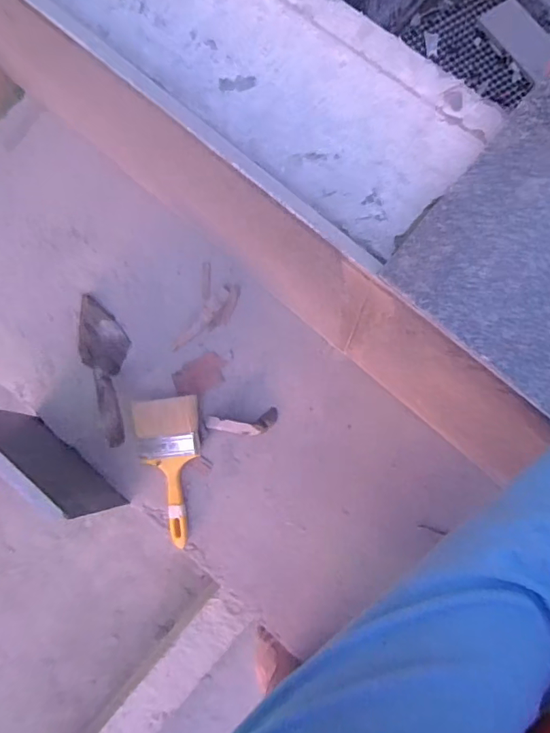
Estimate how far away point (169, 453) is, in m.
0.706
